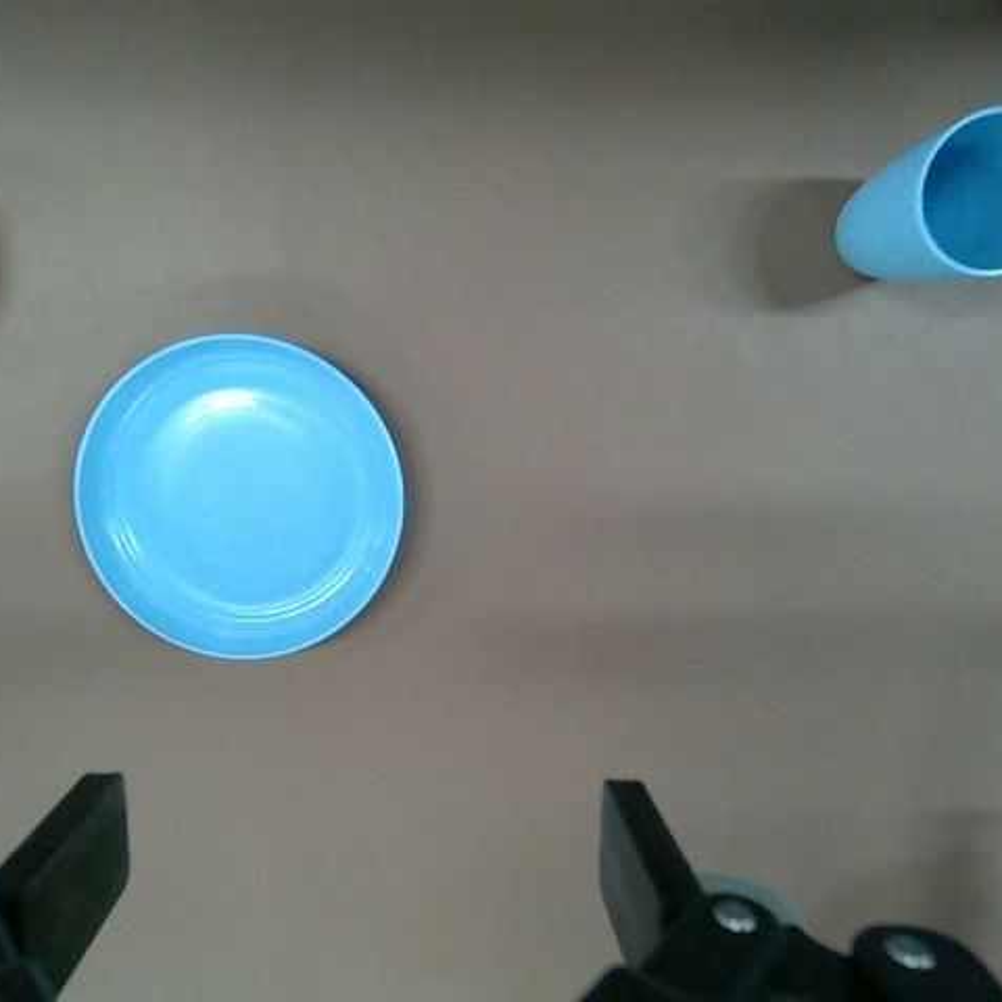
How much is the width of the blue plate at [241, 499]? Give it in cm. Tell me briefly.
Width-wise, the blue plate at [241, 499] comes in at 19.8 cm.
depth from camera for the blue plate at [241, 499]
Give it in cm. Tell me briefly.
From the lens, the blue plate at [241, 499] is about 50.5 cm away.
